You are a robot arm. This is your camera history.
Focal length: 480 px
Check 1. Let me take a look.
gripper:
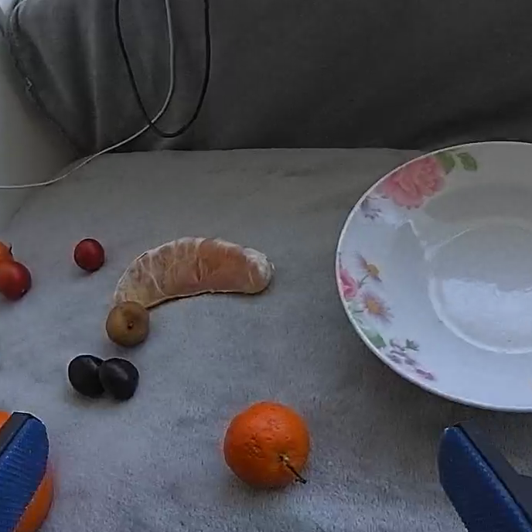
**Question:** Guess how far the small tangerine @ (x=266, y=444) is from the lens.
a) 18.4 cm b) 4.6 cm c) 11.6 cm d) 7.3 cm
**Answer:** a

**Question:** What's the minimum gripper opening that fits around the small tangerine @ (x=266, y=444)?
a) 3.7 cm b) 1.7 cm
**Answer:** a

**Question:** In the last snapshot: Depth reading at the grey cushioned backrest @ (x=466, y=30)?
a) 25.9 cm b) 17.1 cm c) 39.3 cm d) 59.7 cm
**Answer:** a

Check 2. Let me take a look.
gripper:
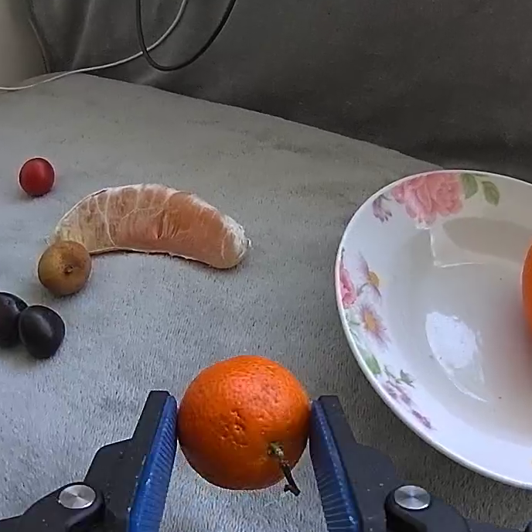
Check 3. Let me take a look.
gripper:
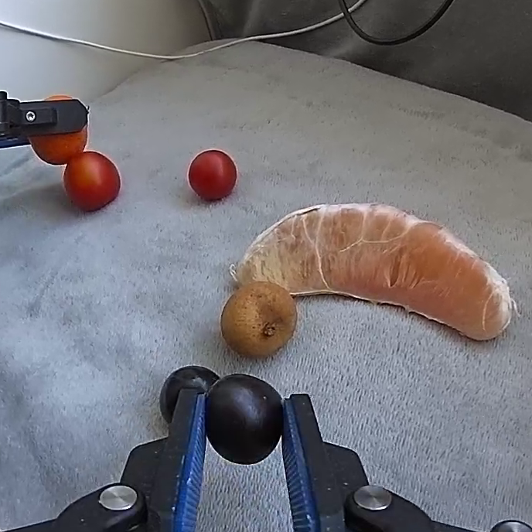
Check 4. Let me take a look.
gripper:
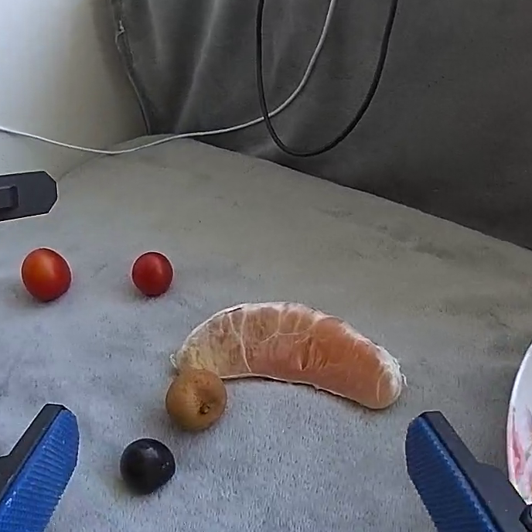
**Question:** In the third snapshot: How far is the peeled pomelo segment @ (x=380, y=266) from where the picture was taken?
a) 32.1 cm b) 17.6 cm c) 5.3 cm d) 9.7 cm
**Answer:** b

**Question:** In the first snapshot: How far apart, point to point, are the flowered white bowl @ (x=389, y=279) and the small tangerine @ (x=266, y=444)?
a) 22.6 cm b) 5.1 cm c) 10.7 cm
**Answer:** c

